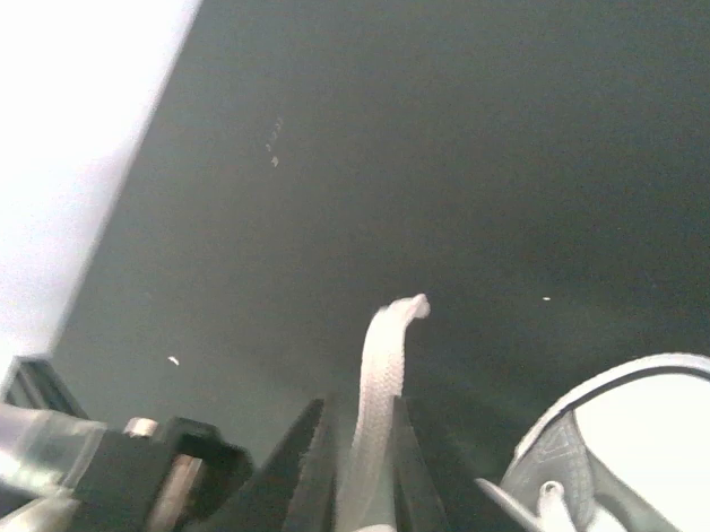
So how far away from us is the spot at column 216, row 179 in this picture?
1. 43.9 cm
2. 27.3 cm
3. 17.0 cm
1. 43.9 cm
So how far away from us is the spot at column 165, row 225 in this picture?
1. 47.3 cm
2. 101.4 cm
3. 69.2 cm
1. 47.3 cm
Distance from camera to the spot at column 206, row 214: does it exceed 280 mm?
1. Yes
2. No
1. Yes
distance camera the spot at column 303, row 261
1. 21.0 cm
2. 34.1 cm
2. 34.1 cm
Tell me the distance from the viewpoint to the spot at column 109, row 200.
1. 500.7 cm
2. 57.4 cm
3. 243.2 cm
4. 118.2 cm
2. 57.4 cm
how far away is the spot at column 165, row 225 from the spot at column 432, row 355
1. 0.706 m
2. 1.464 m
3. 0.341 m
3. 0.341 m
